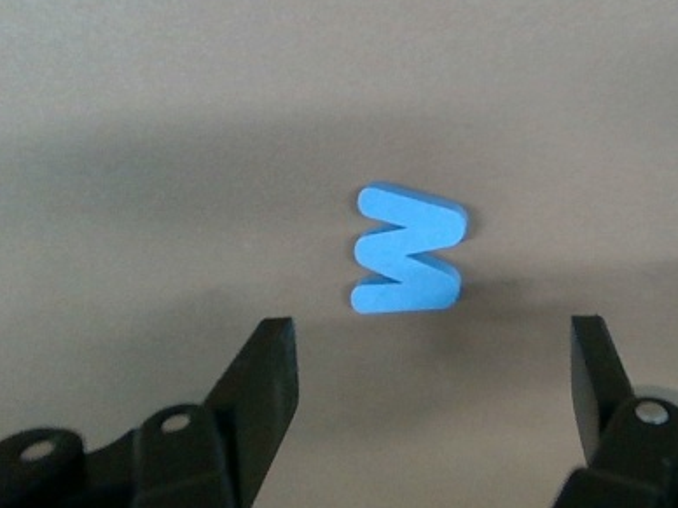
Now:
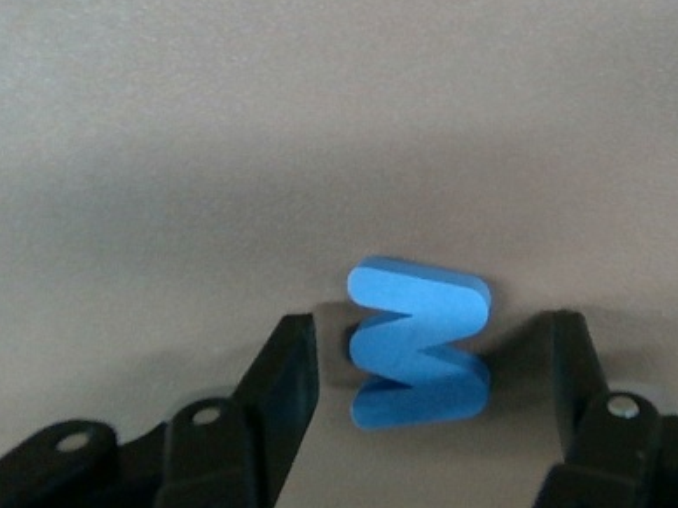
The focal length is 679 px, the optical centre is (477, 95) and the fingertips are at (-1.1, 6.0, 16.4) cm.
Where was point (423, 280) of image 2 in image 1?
[418, 201]
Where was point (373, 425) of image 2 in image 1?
[367, 310]
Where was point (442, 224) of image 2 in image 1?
[436, 161]
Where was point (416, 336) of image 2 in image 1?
[407, 243]
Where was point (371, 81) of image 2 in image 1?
[389, 44]
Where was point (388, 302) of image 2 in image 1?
[388, 216]
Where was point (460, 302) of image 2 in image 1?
[444, 221]
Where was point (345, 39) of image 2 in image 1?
[371, 9]
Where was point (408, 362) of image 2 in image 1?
[398, 263]
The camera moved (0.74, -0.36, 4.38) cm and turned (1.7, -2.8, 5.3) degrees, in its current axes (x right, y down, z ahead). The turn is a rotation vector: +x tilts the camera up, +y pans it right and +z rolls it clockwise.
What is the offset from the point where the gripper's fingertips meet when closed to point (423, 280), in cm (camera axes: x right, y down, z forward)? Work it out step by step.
In image 1: (418, 201)
Lens distortion: small
With the camera's turn undone = (418, 201) rotated by (-1.7, 2.8, -5.3) degrees = (462, 225)
Parallax in y = 225 − 280 = -55 px
Pixels from centre = 225 − 95 = 130 px
Depth = (focal length × move down − pixels from centre × move ahead) ÷ parallax = (679 × (-0.36) − 130 × 4.38) ÷ (-55) = (-244.44 − 569.4) ÷ (-55) = -813.84 ÷ (-55) = 14.8 cm
Right of the camera = (x − centre x) × depth ÷ focal length = (423 − 477) × 14.8 ÷ 679 = -1.2 cm
Down from the camera = (y − centre y) × depth ÷ focal length = (280 − 95) × 14.8 ÷ 679 = 4.0 cm
From the fingertips = (right, down, depth) − fingertips = (-1.2, 4.0, 14.8) − (-1.1, 6.0, 16.4) = (-0.1, -2.0, -1.6) cm
Between the fingers? no
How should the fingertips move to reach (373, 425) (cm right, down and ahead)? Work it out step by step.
In image 1: (367, 310)
Lens distortion: small
With the camera's turn undone = (367, 310) rotated by (-1.7, 2.8, -5.3) degrees = (421, 339)
Parallax in y = 339 − 425 = -86 px
Pixels from centre = 339 − 95 = 244 px
Depth = (focal length × move down − pixels from centre × move ahead) ÷ parallax = (679 × (-0.36) − 244 × 4.38) ÷ (-86) = (-244.44 − 1068.72) ÷ (-86) = -1313.16 ÷ (-86) = 15.3 cm
Right of the camera = (x − centre x) × depth ÷ focal length = (373 − 477) × 15.3 ÷ 679 = -2.3 cm
Down from the camera = (y − centre y) × depth ÷ focal length = (425 − 95) × 15.3 ÷ 679 = 7.4 cm
From the fingertips = (right, down, depth) − fingertips = (-2.3, 7.4, 15.3) − (-1.1, 6.0, 16.4) = (-1.2, 1.4, -1.1) cm
Between the fingers? maybe
